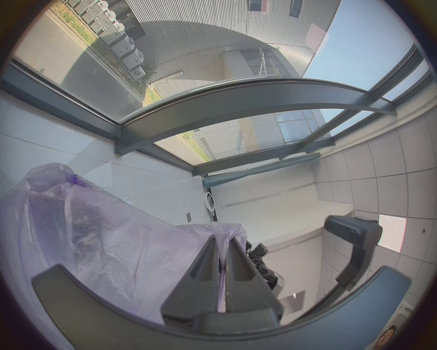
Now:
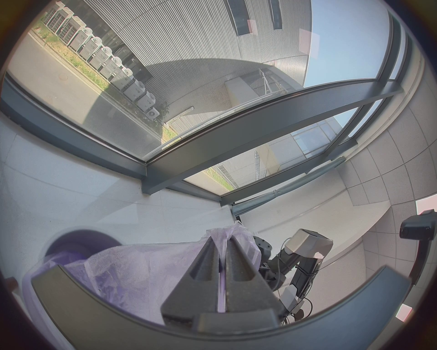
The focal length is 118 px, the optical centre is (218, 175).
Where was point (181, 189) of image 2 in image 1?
[155, 154]
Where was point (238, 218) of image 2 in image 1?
[209, 190]
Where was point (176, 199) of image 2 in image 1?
[148, 163]
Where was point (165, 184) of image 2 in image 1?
[136, 146]
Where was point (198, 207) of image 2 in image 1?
[169, 173]
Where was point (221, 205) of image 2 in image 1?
[193, 175]
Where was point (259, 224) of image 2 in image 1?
[228, 198]
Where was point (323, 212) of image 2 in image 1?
[289, 198]
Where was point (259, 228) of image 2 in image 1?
[227, 202]
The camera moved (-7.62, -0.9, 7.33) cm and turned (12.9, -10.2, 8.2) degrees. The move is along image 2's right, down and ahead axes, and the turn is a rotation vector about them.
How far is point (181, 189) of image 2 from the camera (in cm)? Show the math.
Same point in image 1: (155, 154)
Lens distortion: too large to triangulate
Estimated depth ≈ 92.8 cm
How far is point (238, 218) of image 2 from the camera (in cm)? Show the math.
Same point in image 1: (209, 190)
Lens distortion: small
Corrected for the turn = (209, 190) rotated by (-12.9, 10.2, -8.2) degrees = (235, 218)
Parallax in x = 235 - 238 = -3 px, too small to triangulate
Estimated depth ≈ 277.5 cm
